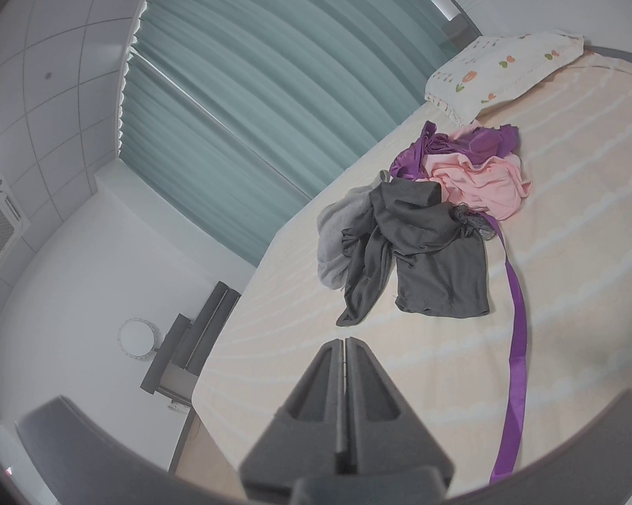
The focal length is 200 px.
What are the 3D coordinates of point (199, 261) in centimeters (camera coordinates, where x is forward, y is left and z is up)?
(260.3, 157.0, -13.3)

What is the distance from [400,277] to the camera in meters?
0.32

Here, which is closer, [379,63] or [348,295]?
[348,295]

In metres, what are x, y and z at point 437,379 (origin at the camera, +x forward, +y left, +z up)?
(0.188, -0.134, -0.148)

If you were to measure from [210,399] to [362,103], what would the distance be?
1.83m

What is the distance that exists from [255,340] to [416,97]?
160.2 cm

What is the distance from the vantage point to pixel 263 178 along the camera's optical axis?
1.85 m

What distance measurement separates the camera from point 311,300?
0.55 meters

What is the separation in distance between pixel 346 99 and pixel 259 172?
101.9cm

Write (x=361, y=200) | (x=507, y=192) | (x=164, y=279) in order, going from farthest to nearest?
(x=164, y=279) > (x=361, y=200) > (x=507, y=192)

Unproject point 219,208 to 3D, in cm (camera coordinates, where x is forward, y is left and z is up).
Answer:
(232.5, 116.9, 51.2)

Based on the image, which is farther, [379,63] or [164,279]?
[164,279]

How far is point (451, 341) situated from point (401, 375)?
7.7 centimetres

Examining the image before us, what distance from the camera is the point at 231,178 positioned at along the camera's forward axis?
1.95 m

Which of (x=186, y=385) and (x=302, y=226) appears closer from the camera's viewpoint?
(x=302, y=226)

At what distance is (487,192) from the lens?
0.22m

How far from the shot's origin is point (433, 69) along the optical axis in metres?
0.84

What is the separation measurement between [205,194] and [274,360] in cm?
228.7

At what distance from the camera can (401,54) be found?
84.2cm

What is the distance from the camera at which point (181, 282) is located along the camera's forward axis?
100.28 inches

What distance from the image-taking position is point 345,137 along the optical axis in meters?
1.37

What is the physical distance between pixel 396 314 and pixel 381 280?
76mm

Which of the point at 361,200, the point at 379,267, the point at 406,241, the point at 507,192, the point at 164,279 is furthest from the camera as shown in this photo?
the point at 164,279
